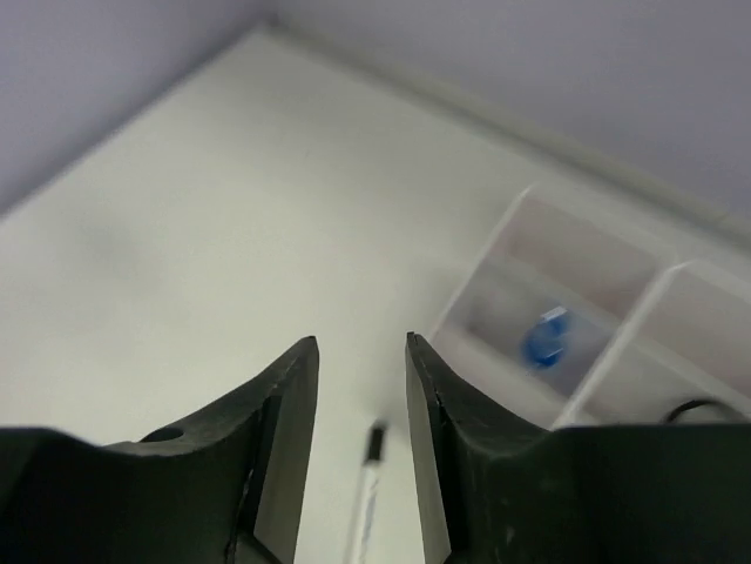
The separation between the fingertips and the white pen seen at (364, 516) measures 0.231 metres.
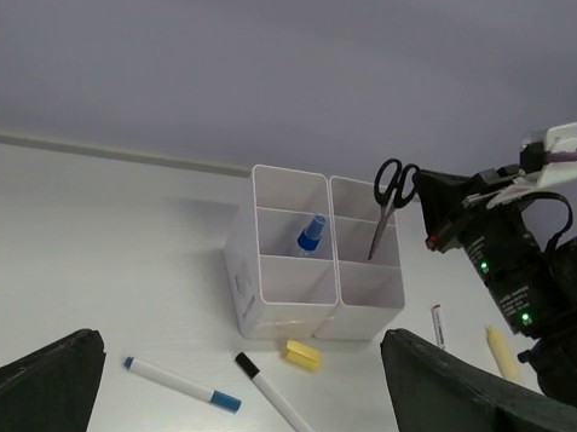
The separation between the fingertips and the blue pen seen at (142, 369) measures 0.335 metres.
